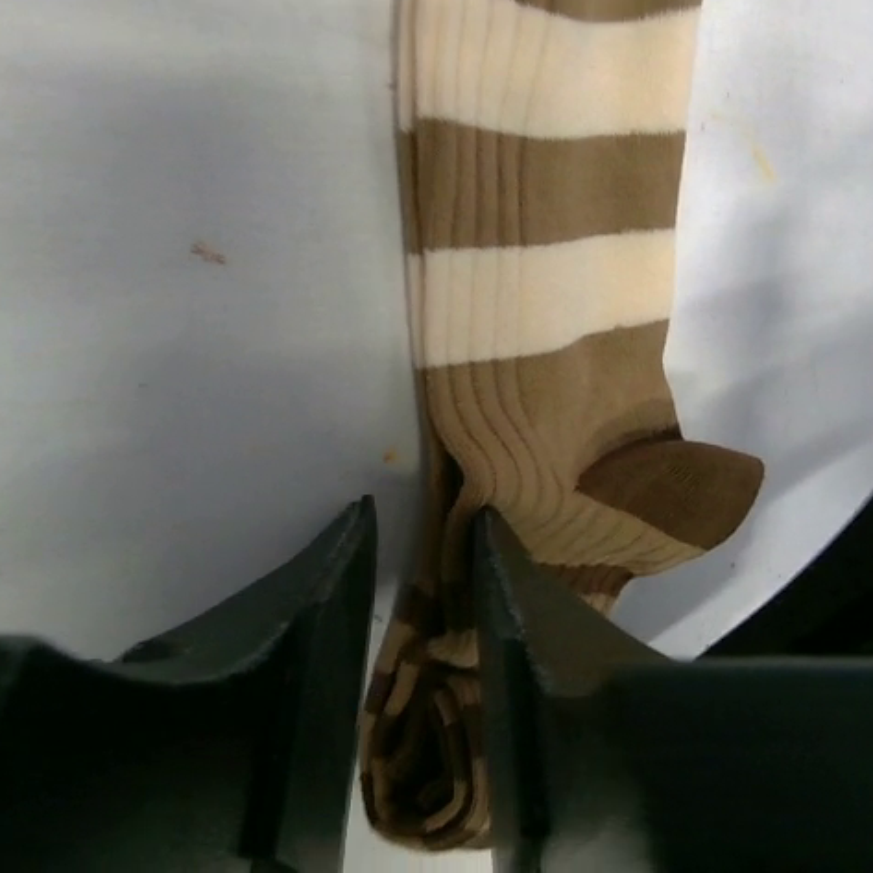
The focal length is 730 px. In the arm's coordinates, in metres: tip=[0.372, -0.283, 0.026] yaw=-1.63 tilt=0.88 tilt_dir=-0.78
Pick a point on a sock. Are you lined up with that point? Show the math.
Sock: pixel (543, 96)
Spot straight below the gripper: (391, 503)
Gap right in the picture ≈ 0.031 m
Gap up in the picture ≈ 0.084 m
Picture right, in the arm's axes = (cos(yaw), sin(yaw)) = (cos(-1.63), sin(-1.63)) = (-0.059, -0.998)
Picture up, in the arm's axes = (-sin(yaw), cos(yaw)) = (0.998, -0.059)
Move = gap right · picture right + gap up · picture up = 0.031 · (-0.059, -0.998) + 0.084 · (0.998, -0.059) = (0.082, -0.036) m
Target = tip + move = (0.372, -0.283) + (0.082, -0.036) = (0.454, -0.319) m
Length of the move = √(0.082² + (-0.036)²) = 0.090 m
Lined up (within 0.02 m)? 0.090 ≥ 0.02, so no
